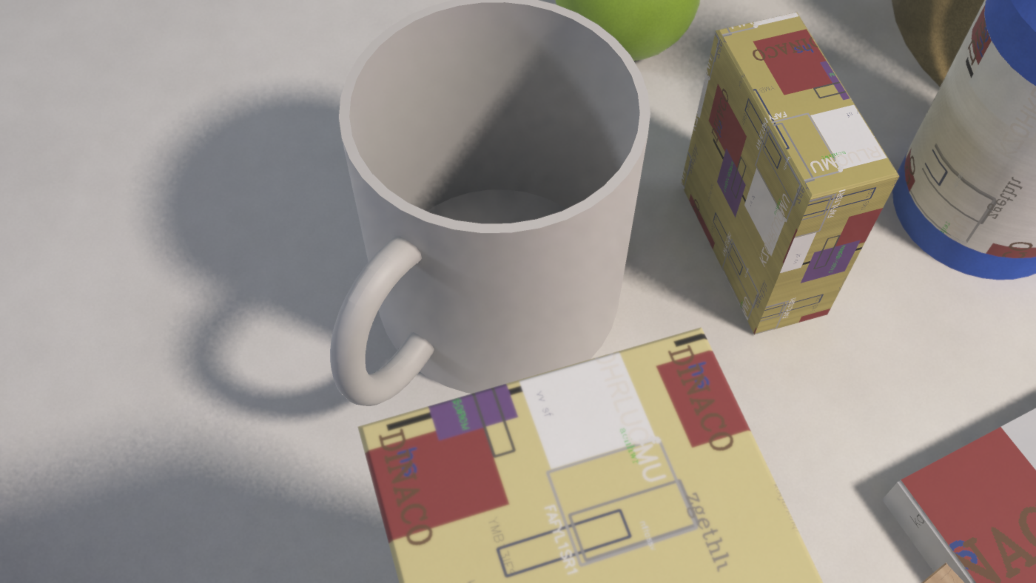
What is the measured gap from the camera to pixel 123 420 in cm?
35.8

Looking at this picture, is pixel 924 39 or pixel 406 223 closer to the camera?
pixel 406 223

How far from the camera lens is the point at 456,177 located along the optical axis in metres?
0.393

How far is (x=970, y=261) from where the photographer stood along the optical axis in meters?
0.385

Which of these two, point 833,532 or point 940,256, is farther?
point 940,256

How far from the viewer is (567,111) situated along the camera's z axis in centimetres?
35.6

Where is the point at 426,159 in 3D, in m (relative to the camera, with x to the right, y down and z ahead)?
(-0.033, -0.047, 0.375)

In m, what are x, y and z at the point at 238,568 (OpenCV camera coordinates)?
(-0.089, 0.088, 0.332)

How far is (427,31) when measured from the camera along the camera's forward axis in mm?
326

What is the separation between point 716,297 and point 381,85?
0.146 m

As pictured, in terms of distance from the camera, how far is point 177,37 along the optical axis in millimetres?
452

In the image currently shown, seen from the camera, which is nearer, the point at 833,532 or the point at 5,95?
the point at 833,532

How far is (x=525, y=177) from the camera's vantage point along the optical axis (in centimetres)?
39.7

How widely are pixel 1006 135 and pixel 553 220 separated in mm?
160

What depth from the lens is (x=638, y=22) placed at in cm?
40.8

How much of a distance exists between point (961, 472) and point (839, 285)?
0.073 meters

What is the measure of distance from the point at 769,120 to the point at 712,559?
18.9cm
